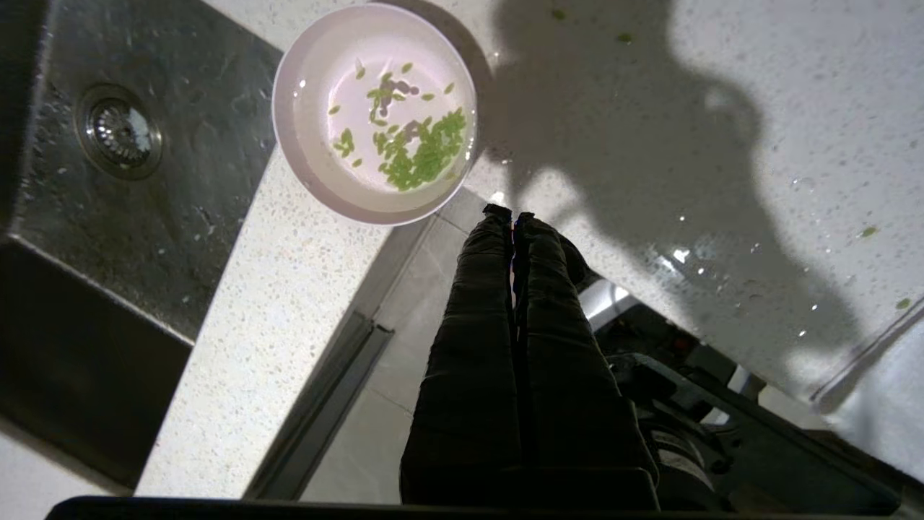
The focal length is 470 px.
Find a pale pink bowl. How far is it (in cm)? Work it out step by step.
Location: (306, 152)
Endpoints: (273, 105), (476, 122)
Size in the image = sqrt((476 - 273)**2 + (122 - 105)**2) = 204 px
Real size ~ 12.3 cm
Depth = focal length * real size / size in the image = 470 * 12.3 / 204 = 28.3 cm
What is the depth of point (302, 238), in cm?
34.4
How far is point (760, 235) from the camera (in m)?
0.28
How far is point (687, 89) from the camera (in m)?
0.27
